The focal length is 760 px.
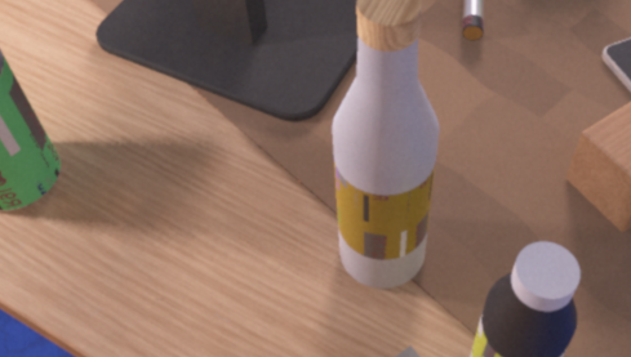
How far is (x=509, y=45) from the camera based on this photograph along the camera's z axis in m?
0.640

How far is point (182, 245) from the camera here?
0.549 metres

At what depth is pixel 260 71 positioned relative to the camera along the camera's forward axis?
2.050ft

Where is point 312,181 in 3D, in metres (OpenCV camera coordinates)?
(-0.002, 0.002, 0.571)

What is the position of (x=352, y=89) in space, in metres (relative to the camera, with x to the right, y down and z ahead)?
(0.020, -0.047, 0.394)

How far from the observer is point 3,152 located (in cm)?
52.3

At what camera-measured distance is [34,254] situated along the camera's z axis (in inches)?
21.73

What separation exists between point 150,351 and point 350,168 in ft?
0.636

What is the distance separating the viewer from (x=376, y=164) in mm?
402

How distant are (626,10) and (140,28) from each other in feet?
1.419

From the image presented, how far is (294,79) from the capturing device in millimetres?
618

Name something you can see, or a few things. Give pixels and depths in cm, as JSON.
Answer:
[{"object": "bottle", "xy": [523, 333], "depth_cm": 36.8}, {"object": "battery", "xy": [472, 8], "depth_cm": 64.3}]

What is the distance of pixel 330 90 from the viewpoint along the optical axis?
0.611 metres
